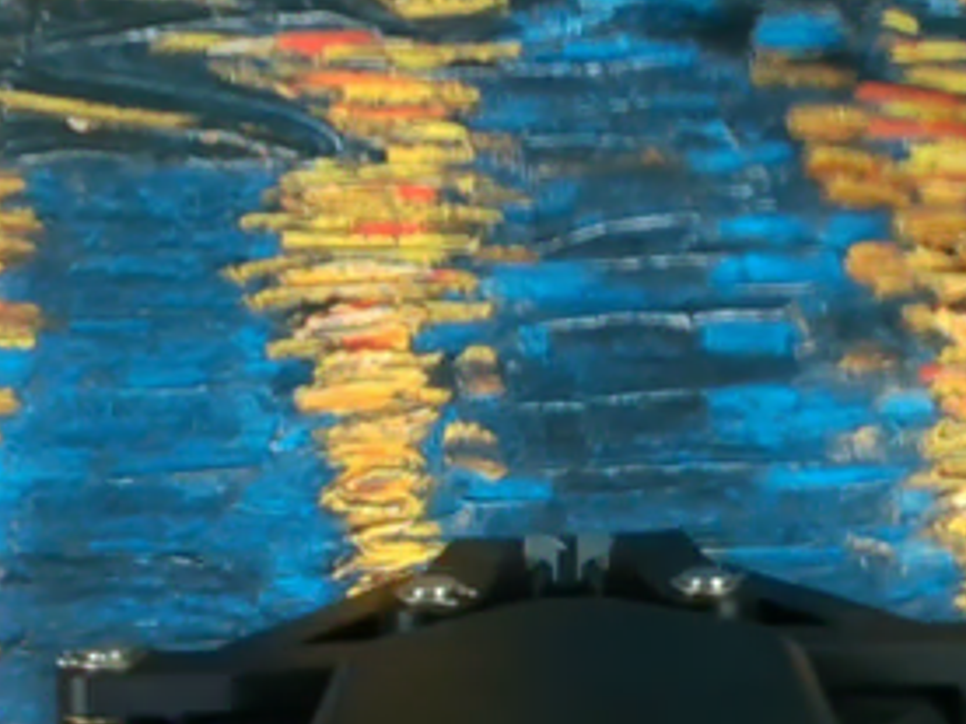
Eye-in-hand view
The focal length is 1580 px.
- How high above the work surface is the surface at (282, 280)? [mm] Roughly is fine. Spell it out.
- zero millimetres
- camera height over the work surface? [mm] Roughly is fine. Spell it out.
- three hundred eighty-two millimetres
